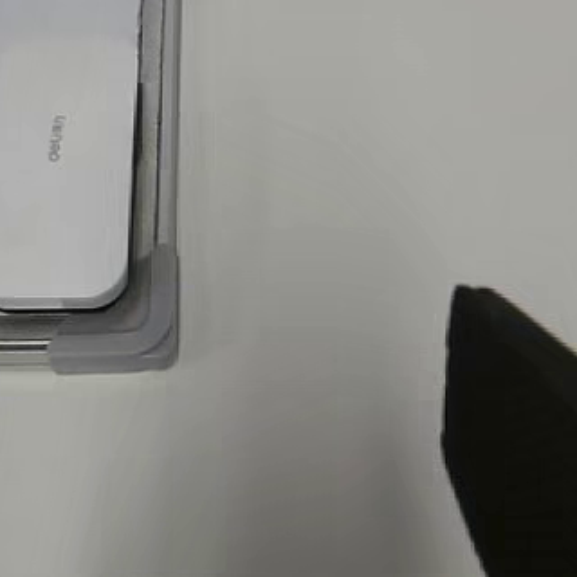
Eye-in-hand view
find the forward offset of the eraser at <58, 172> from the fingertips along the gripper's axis Approx. 9.4 in
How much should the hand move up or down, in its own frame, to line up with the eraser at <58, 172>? 3.3 in down
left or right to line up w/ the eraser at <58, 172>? Left
